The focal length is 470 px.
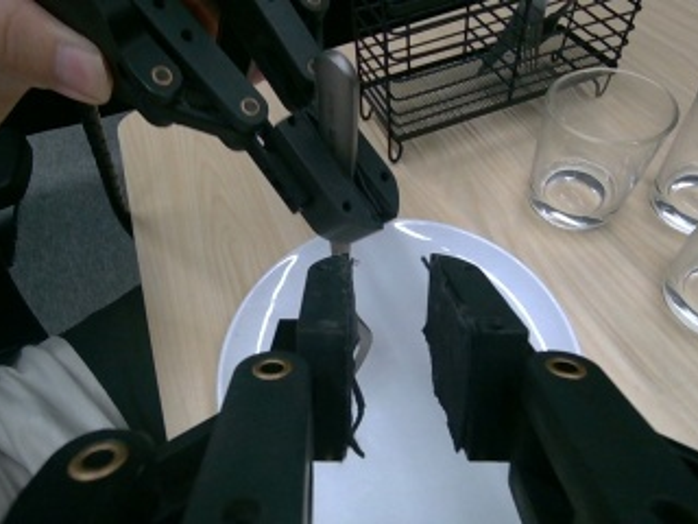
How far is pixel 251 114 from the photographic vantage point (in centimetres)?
12.4

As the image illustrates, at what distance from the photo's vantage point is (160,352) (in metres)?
0.308

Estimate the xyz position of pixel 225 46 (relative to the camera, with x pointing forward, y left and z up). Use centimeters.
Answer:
(16.4, 4.3, 7.5)

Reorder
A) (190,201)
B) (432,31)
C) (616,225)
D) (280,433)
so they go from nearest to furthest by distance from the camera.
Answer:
1. (280,433)
2. (616,225)
3. (190,201)
4. (432,31)

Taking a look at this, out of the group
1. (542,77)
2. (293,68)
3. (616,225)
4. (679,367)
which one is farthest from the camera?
(542,77)

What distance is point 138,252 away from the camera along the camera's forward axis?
1.183ft

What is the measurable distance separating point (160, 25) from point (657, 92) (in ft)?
0.972

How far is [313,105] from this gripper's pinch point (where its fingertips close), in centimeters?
5.8

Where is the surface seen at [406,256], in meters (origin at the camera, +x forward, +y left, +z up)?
(0.319, -0.039, 0.004)

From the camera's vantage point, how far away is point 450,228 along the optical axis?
1.037 feet

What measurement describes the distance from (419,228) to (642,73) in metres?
0.289

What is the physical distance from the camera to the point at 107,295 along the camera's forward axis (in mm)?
1143

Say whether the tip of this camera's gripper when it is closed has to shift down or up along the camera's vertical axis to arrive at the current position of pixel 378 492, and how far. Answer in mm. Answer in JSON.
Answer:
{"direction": "down", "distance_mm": 109}

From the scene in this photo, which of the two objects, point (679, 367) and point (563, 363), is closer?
point (563, 363)

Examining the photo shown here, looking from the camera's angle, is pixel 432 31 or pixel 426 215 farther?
pixel 432 31

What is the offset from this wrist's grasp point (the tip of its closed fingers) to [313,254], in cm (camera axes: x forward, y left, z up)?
(20.5, 3.3, 1.4)

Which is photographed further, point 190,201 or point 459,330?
point 190,201

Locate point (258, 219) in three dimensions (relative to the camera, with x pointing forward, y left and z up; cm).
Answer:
(36.9, 7.1, 3.3)

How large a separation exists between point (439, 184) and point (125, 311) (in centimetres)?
28.9

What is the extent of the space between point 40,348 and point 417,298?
308 millimetres

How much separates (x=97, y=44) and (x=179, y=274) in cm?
24.0

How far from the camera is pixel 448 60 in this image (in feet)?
1.414

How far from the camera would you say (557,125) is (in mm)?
284

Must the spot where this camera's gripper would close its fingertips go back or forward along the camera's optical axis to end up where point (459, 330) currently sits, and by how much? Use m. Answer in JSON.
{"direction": "back", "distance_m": 0.033}

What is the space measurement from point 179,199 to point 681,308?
14.34 inches

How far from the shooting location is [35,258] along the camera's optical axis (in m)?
1.227

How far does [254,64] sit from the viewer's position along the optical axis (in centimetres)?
15.9
